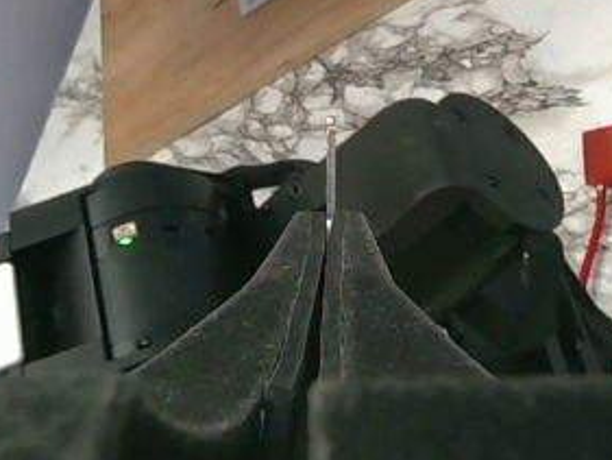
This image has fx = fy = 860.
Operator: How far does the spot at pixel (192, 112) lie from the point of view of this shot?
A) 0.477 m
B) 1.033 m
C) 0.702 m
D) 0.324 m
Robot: C)
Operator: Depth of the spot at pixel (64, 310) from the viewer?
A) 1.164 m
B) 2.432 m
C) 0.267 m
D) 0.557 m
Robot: C)
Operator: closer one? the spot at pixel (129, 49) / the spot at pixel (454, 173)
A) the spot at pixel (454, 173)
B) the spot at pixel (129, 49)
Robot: A)
